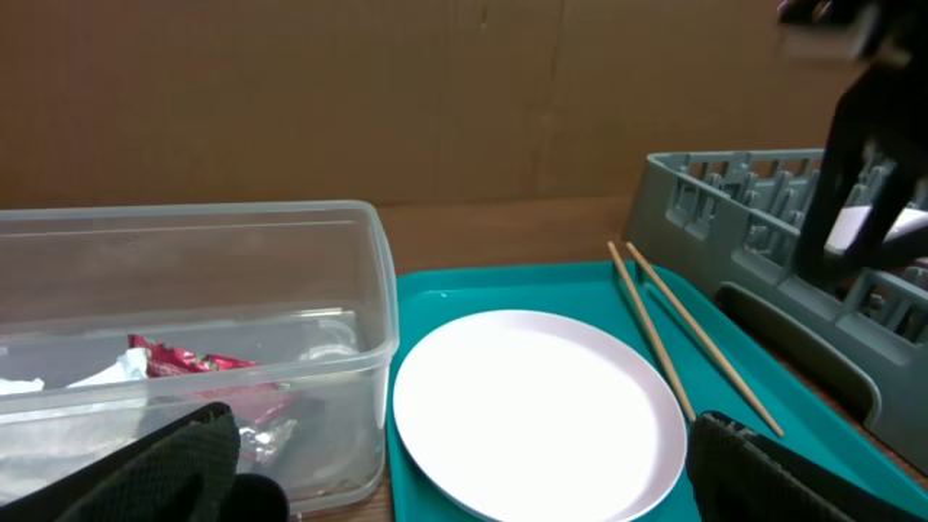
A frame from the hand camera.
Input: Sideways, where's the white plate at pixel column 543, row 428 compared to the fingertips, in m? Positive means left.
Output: -0.051
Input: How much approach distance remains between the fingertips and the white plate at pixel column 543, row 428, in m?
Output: 0.157
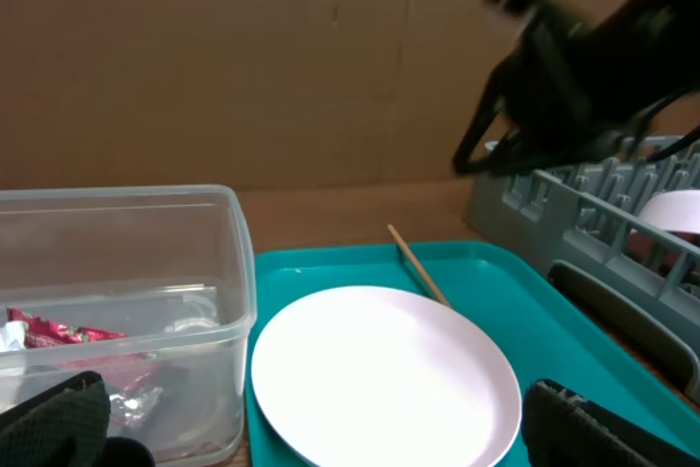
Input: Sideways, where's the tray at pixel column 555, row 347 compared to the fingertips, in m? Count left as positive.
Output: -0.202
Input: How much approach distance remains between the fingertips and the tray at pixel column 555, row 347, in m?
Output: 0.220
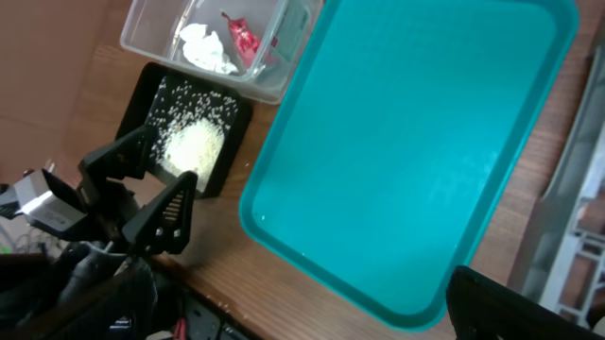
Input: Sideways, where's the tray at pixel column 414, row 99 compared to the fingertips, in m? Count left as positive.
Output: -0.143
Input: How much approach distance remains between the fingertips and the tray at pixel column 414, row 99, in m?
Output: 0.319
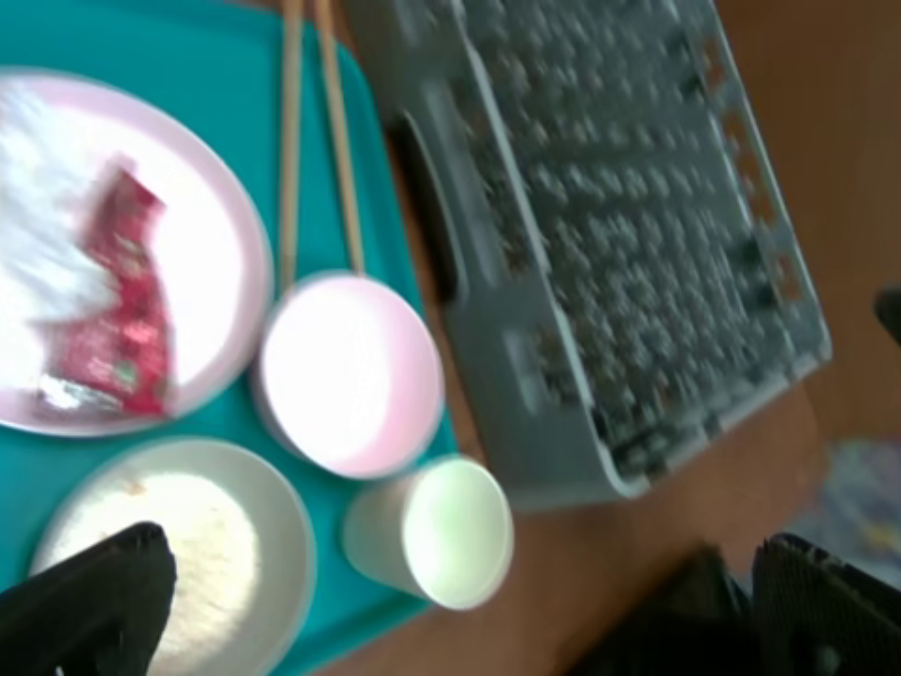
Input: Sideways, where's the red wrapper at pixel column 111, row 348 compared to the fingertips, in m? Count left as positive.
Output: 0.165
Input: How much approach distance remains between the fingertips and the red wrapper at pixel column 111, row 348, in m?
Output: 0.181
